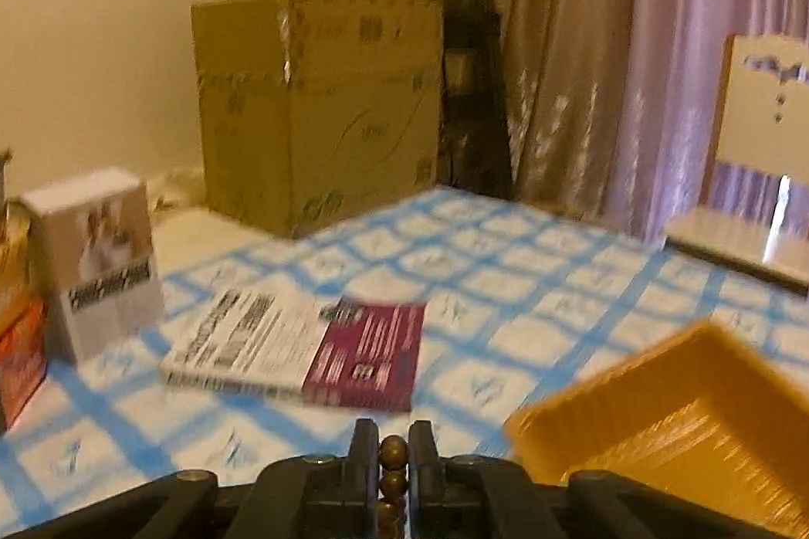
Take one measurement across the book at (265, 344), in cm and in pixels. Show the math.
Physical size ≈ 25.5 cm
Edges: (182, 337), (418, 358)
Size in the image = √((418 − 182)² + (358 − 337)²) = 237 px
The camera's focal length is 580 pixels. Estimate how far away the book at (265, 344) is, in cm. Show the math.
Distance from the camera = focal length × physical size ÷ size in the image = 580 × 25.5 ÷ 237 = 62.4 cm
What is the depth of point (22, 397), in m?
0.491
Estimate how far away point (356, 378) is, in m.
0.543
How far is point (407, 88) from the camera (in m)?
1.008
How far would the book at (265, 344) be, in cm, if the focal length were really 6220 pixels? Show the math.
Distance from the camera = focal length × physical size ÷ size in the image = 6220 × 25.5 ÷ 237 = 669.2 cm
